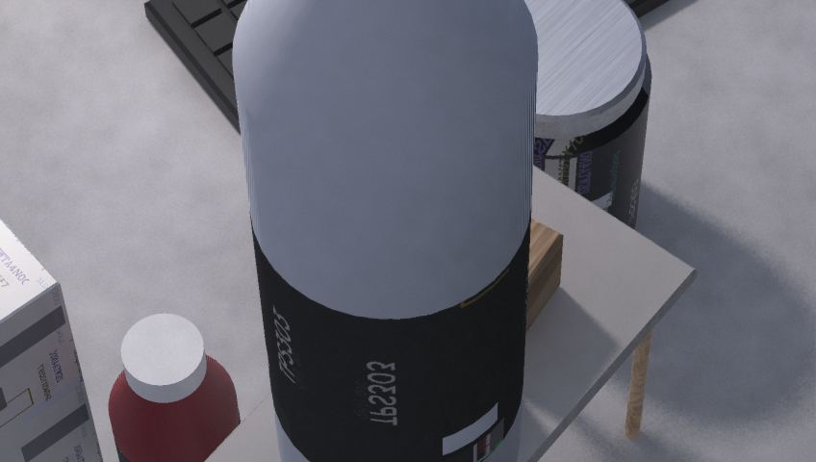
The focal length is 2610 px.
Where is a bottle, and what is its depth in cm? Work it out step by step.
Position in the image: (169, 395)
Opposite edges: (113, 387), (234, 387)
Size in pixels = 234 - 113 = 121 px
Actual size ~ 4.5 cm
Distance = focal length * actual size / size in pixels = 2610 * 4.5 / 121 = 97.1 cm
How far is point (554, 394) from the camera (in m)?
0.953
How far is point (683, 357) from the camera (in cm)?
109.1
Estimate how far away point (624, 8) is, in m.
1.034
